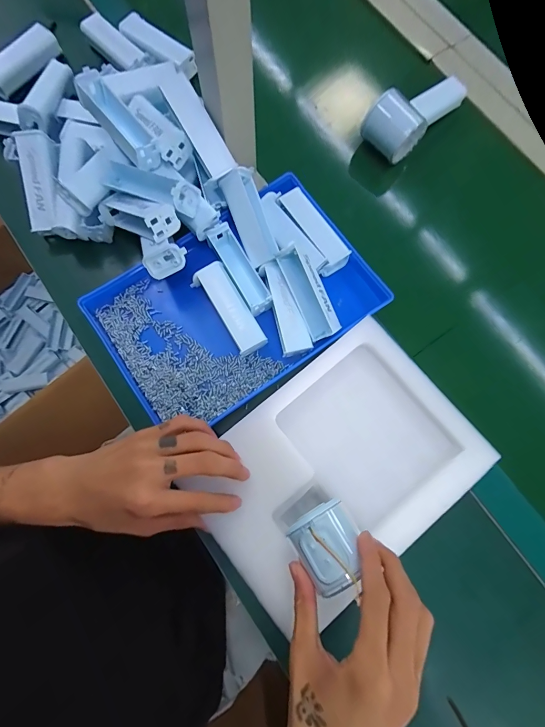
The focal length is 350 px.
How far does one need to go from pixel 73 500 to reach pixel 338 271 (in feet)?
1.132

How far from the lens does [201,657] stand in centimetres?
34.1

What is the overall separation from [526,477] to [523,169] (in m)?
0.588

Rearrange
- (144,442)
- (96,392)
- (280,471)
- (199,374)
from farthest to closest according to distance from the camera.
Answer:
(96,392), (199,374), (280,471), (144,442)

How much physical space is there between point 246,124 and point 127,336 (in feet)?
0.853

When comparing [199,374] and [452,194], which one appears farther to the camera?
[452,194]

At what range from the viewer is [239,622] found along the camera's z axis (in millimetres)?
453

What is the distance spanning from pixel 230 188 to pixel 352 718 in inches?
17.51

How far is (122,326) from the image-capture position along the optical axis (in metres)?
0.386

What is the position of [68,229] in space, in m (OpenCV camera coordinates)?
(-0.220, -0.145, 0.380)

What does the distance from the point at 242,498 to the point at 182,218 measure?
0.281 m

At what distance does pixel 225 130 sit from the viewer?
0.364 meters

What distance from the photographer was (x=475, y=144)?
2.203 feet

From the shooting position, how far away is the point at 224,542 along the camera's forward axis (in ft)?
1.049

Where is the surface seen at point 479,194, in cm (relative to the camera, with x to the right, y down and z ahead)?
(43.0, -35.0, 73.0)

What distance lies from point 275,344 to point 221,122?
0.761ft

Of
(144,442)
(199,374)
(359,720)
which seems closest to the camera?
(359,720)

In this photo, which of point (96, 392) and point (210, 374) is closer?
point (210, 374)

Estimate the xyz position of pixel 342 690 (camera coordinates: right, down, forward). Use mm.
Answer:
(44, 209, 224)

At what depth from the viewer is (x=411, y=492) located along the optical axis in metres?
0.342

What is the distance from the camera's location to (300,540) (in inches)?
11.27

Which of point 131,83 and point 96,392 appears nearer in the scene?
point 131,83

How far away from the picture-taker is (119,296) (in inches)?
15.47
